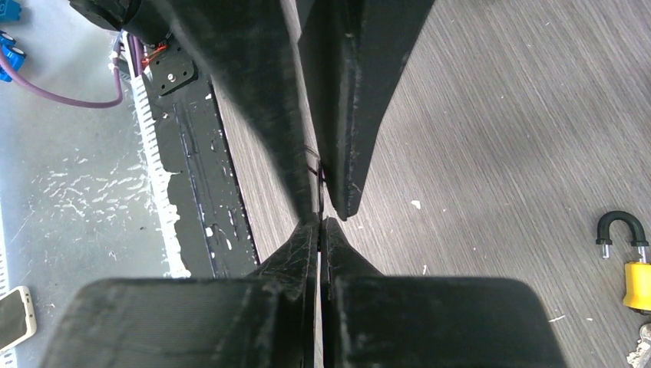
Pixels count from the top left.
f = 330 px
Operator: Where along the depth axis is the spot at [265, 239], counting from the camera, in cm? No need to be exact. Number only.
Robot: 39
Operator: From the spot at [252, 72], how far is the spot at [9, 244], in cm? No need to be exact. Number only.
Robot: 73
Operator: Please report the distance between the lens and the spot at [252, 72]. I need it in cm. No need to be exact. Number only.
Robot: 6
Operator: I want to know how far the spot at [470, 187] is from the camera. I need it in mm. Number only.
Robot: 320
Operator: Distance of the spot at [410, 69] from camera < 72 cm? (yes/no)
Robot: Yes.
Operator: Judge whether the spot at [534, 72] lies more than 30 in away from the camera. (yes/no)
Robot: No.
